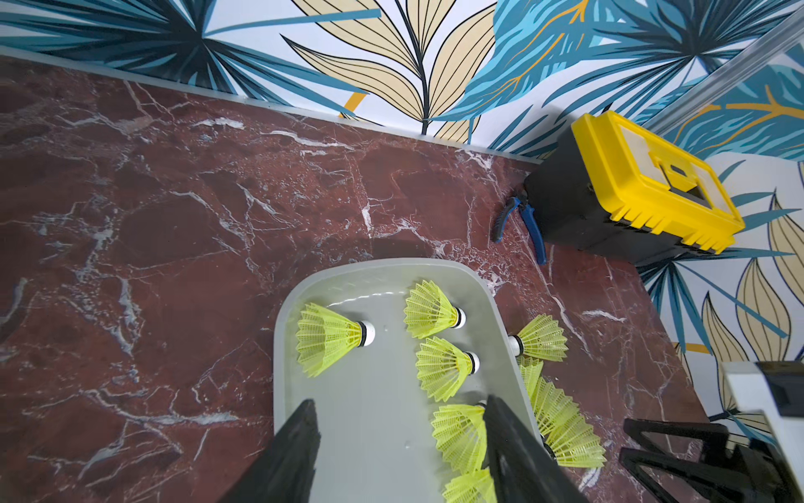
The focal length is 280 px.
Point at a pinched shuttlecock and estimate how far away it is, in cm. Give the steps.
Pixel: (445, 364)
Edges: (428, 396), (455, 346)
Apparent size = sqrt((455 - 428)^2 + (396 - 346)^2) = 57 px
True size: about 6.3 cm
Depth = focal length * true size / apparent size = 280 * 6.3 / 57 = 30.9 cm
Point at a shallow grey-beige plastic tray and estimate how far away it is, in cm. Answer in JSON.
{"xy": [378, 462], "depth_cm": 28.7}
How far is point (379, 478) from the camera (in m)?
0.282
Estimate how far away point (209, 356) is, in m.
0.267
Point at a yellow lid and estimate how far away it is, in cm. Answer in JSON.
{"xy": [657, 189], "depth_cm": 40.9}
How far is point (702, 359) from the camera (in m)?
0.595
